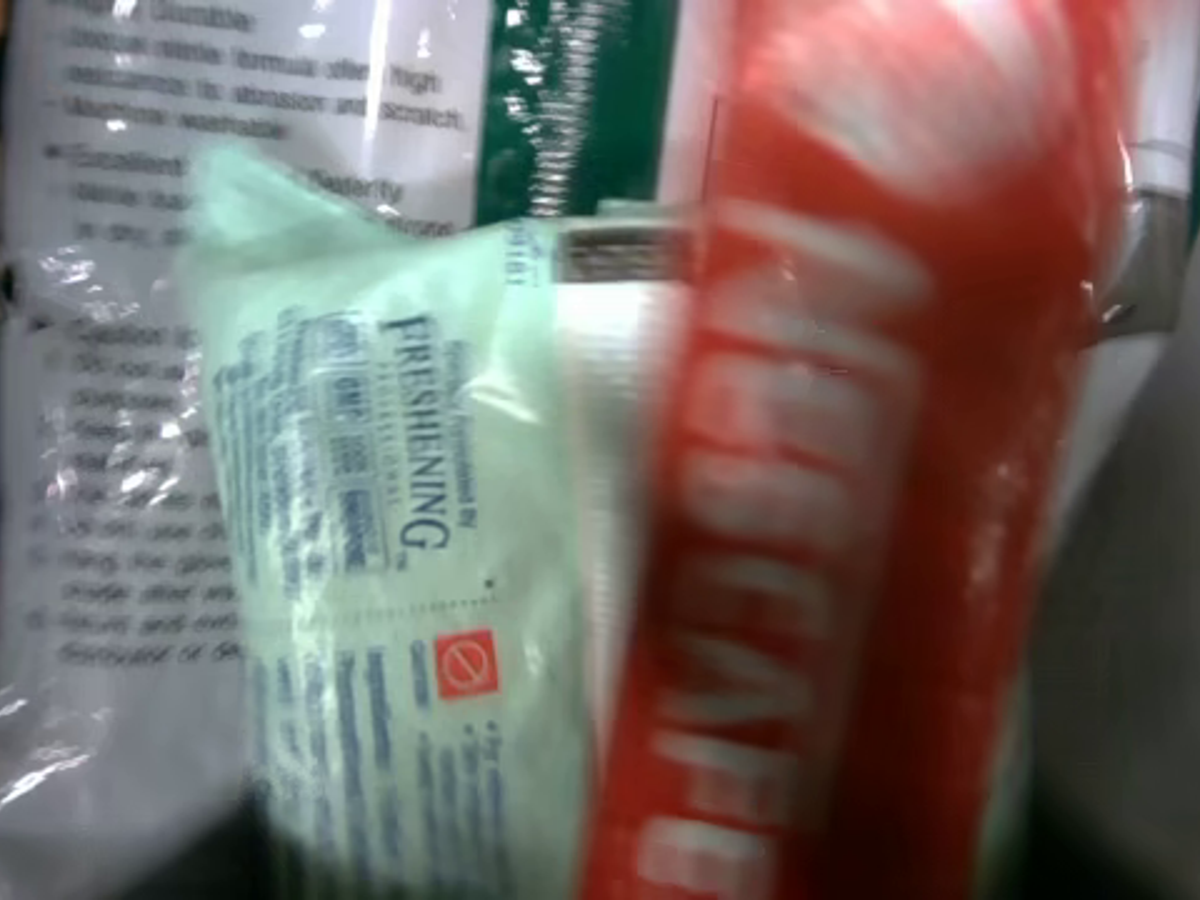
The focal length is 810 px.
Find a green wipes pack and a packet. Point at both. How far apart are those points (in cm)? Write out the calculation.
Green wipes pack: pixel (383, 411), depth ≈ 6.9 cm
Packet: pixel (913, 203), depth ≈ 7.5 cm
Gap across the image ≈ 5.1 cm
Depth gap = 7.5 − 6.9 = 0.6 cm
Total distance = √(gap across the image² + depth gap²) = √(5.1² + 0.6²) = 5.1 cm
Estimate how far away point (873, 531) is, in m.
0.072
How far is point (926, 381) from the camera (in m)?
0.073
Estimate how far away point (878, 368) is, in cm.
7.4
